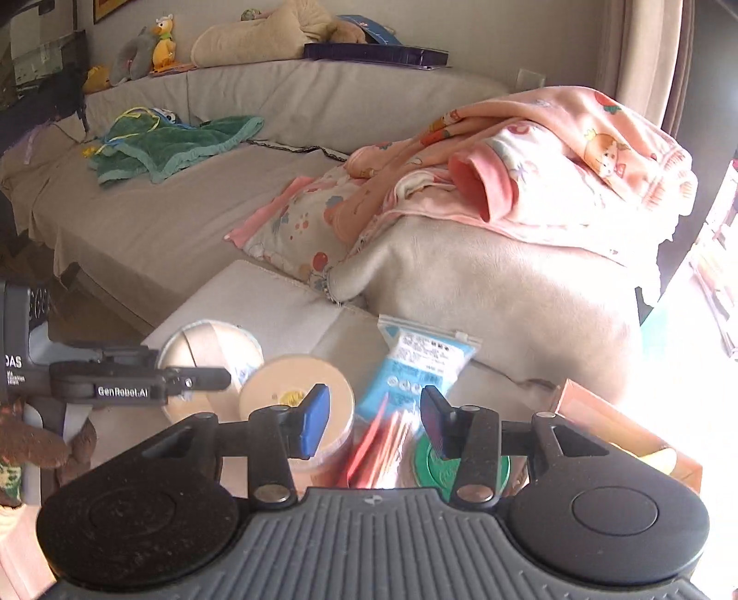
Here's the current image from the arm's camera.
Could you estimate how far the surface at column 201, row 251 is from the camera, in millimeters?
The depth is 576 millimeters.

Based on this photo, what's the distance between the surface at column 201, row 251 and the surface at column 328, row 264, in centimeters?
About 26.4 centimeters.

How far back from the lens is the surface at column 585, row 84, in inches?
Close to 26.7 inches.

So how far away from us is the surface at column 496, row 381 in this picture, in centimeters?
Somewhere near 33.0 centimeters.

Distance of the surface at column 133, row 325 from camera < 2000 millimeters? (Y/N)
Y

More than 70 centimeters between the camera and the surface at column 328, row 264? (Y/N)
N

